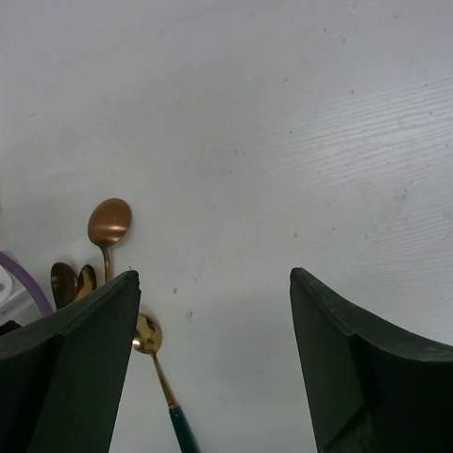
Which way should the camera pan to bring the gold spoon seen at (109, 224) to the middle of the frame: right or left?
=> Left.
Compared with the spot now at the image centre, does the gold spoon seen at (109, 224) slip out of the picture earlier or later when the camera turns left?
=> Later.
Picture a shutter sliding up over the image from the bottom. Which gets covered first: the gold spoon seen at (109, 224) or the teal handle seen at (176, 412)?
=> The teal handle.
